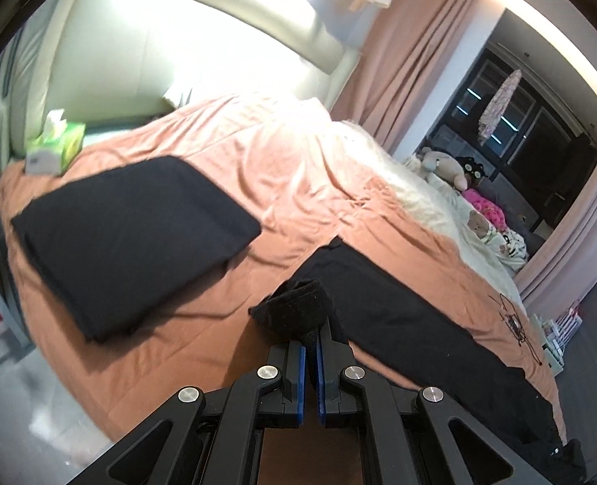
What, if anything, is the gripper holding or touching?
The gripper is holding a bunched portion of black fabric between its jaws.

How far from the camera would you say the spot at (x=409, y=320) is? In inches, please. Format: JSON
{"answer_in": 16.4}

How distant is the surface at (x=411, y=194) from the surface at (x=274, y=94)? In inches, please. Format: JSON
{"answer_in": 25.8}

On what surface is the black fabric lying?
A bed with orange-pink bedding.

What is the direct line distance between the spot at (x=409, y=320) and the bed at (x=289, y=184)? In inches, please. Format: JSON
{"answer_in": 15.2}

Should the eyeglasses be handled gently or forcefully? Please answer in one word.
Gently.

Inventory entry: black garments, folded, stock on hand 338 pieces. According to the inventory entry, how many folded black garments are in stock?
The inventory entry lists 338 pieces in stock.

